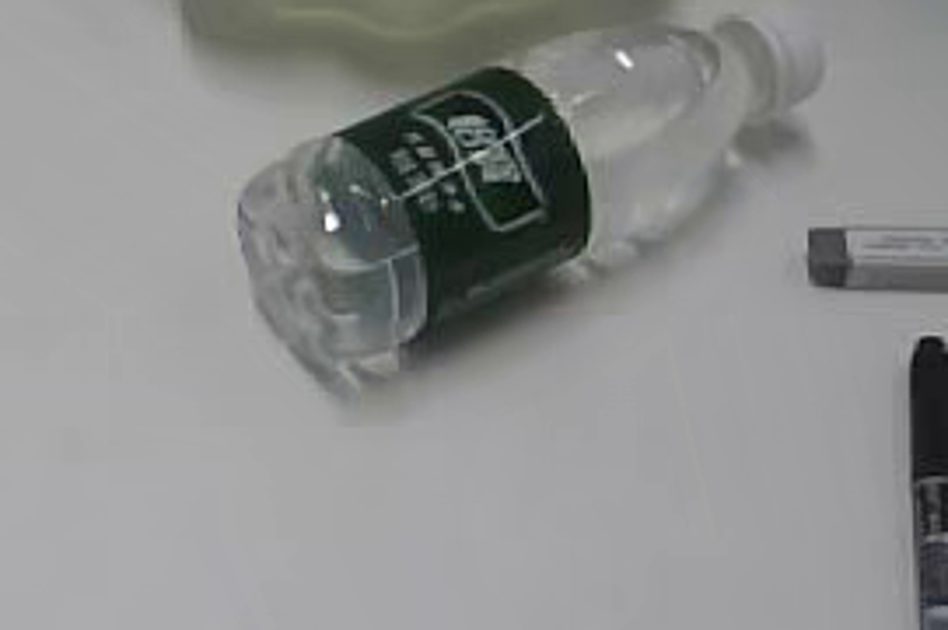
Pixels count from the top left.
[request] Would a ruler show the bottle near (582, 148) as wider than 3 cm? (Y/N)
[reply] Y
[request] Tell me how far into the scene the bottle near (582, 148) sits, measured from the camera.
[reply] approx. 44.9 cm
